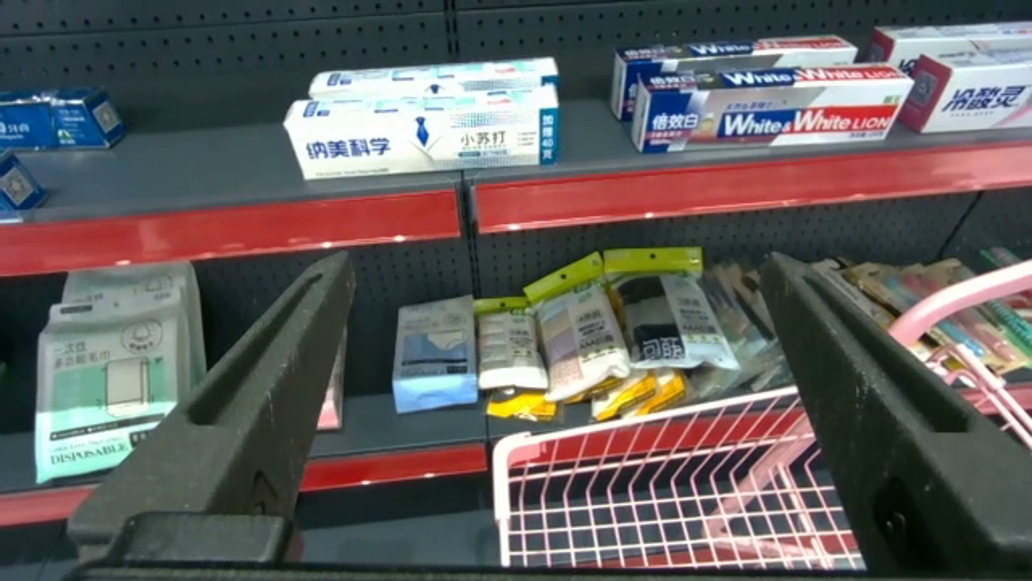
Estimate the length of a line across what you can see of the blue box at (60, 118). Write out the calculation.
Actual size ≈ 5.2 cm
Opposite edges: (60, 89), (62, 148)
Size in pixels = √((62 - 60)² + (148 - 89)²) = 59 px
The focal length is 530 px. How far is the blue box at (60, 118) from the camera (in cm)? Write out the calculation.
Depth = focal length · actual size / size in pixels = 530 · 5.2 / 59 = 46.7 cm
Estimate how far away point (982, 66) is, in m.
0.47
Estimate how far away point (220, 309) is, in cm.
87.8
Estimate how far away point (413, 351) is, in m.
0.79
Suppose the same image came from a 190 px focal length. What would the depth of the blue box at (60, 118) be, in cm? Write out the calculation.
Depth = focal length · actual size / size in pixels = 190 · 5.2 / 59 = 16.7 cm
